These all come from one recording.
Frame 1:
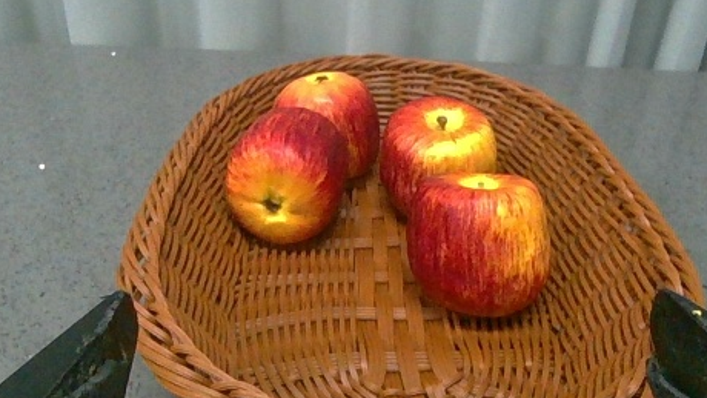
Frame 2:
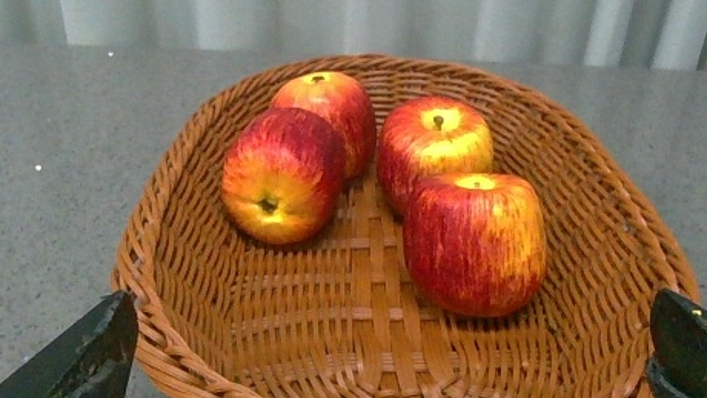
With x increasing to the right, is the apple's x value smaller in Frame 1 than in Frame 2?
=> yes
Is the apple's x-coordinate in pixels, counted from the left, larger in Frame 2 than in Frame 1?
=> yes
